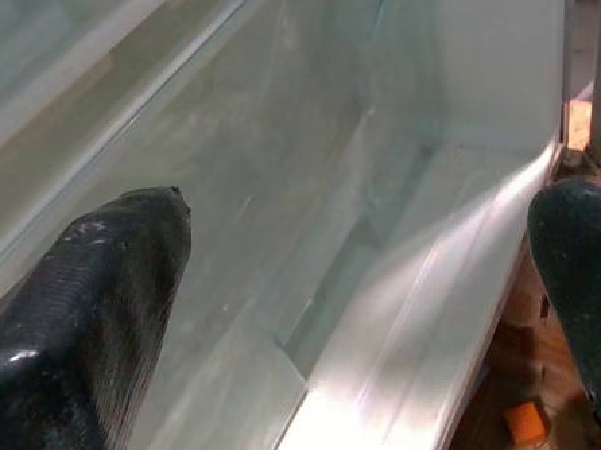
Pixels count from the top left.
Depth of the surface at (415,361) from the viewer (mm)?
Roughly 310 mm.
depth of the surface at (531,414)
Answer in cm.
Roughly 50.2 cm.
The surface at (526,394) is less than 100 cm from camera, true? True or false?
True.
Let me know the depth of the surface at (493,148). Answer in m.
Roughly 0.373 m.
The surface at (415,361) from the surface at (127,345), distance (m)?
Roughly 0.256 m.
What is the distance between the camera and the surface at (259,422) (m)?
Roughly 0.289 m.
